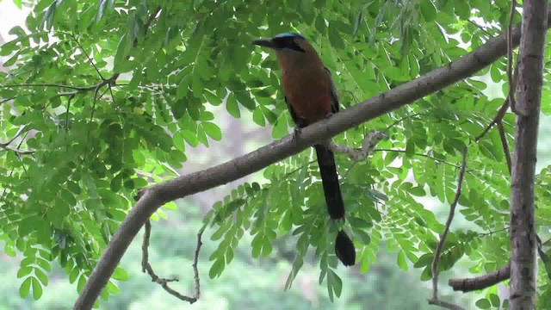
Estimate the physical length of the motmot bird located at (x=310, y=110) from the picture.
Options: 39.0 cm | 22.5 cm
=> 39.0 cm
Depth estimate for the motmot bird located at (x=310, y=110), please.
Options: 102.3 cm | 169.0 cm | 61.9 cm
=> 169.0 cm
